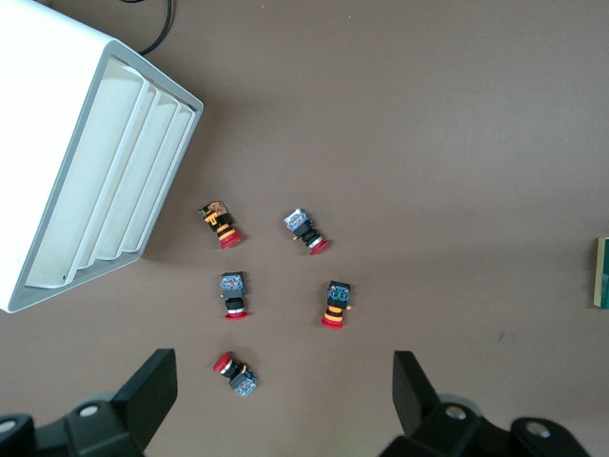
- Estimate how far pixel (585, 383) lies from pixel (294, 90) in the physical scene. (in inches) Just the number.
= 28.6
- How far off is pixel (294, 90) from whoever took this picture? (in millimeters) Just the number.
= 598
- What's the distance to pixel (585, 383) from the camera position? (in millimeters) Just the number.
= 659
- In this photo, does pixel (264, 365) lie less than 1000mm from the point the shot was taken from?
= yes
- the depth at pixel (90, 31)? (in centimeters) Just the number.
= 32.5
